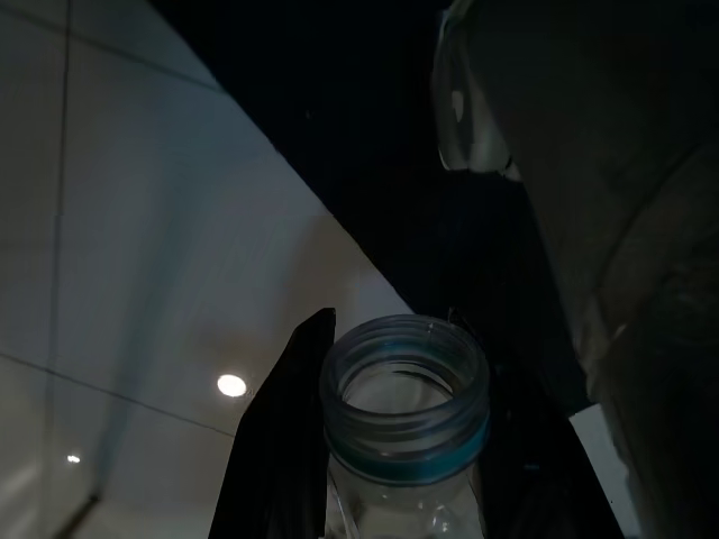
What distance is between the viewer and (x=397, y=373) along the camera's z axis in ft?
0.303

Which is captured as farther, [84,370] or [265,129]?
[84,370]

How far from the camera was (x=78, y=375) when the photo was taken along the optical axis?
82.4 centimetres

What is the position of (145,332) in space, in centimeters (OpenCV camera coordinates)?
(-38.1, 11.1, 78.5)

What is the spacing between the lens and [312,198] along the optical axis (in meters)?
0.583

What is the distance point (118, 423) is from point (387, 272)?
24.54 inches

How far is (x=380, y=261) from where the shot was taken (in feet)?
2.022

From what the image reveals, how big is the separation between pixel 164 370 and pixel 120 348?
86mm

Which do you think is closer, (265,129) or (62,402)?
(265,129)

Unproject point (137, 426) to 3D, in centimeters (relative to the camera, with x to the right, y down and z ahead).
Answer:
(-43.0, 29.9, 85.2)

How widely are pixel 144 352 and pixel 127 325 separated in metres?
0.057

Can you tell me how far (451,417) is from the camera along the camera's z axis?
73 millimetres

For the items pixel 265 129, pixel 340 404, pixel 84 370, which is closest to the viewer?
pixel 340 404

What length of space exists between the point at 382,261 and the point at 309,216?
0.380 feet

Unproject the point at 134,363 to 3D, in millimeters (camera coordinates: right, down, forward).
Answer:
(-414, 169, 809)

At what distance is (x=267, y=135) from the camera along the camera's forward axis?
21.39 inches

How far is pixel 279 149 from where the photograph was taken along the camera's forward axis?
21.69 inches

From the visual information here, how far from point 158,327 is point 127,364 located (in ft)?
0.353

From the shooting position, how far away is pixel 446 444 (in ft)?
0.239

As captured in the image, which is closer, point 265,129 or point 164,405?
point 265,129

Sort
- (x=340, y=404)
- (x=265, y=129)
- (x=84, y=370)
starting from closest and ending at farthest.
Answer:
(x=340, y=404)
(x=265, y=129)
(x=84, y=370)

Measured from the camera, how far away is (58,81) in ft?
1.773
